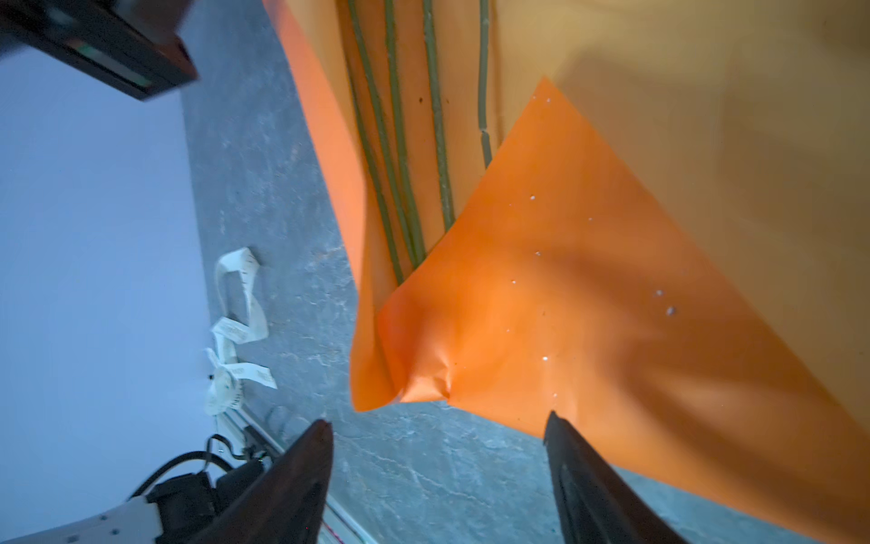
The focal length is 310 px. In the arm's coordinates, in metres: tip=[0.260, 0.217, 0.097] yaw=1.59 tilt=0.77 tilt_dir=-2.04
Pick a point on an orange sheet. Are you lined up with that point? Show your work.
Orange sheet: at (693, 399)
Going straight down, the gripper lands at: (541, 349)
Gap right in the image ≈ 0.061 m
Gap up in the image ≈ -0.004 m
Image right, in the arm's axes = (cos(yaw), sin(yaw)) = (cos(1.59), sin(1.59)) = (-0.019, 1.000)
Image up, in the arm's axes = (-sin(yaw), cos(yaw)) = (-1.000, -0.019)
Move = gap right · image right + gap up · image up = 0.061 · (-0.019, 1.000) + (-0.004) · (-1.000, -0.019) = (0.003, 0.061) m
Goal = tip + move = (0.260, 0.217) + (0.003, 0.061) = (0.263, 0.278) m
Length of the move = √(0.003² + 0.061²) = 0.061 m
Lined up (within 0.02 m)? 0.061 ≥ 0.02, so no
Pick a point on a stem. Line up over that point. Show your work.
Stem: at (445, 184)
Going straight down, the gripper lands at: (541, 349)
Gap right in the image ≈ -0.061 m
Gap up in the image ≈ 0.081 m
Image right, in the arm's axes = (cos(yaw), sin(yaw)) = (cos(1.59), sin(1.59)) = (-0.019, 1.000)
Image up, in the arm's axes = (-sin(yaw), cos(yaw)) = (-1.000, -0.019)
Move = gap right · image right + gap up · image up = -0.061 · (-0.019, 1.000) + 0.081 · (-1.000, -0.019) = (-0.080, -0.063) m
Goal = tip + move = (0.260, 0.217) + (-0.080, -0.063) = (0.180, 0.154) m
Length of the move = √((-0.080)² + (-0.063)²) = 0.102 m
Lined up to begin with (within 0.02 m)? 0.102 ≥ 0.02, so no
